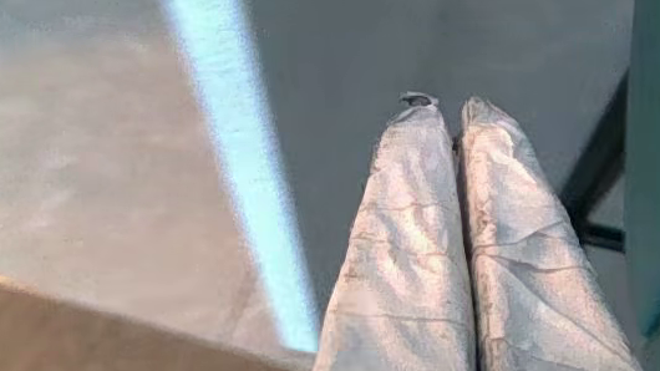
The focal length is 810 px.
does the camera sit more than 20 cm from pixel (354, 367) no
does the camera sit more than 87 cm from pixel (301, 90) no
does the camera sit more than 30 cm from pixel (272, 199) yes
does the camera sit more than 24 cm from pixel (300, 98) yes
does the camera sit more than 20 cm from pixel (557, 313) no
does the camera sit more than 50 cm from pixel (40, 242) yes
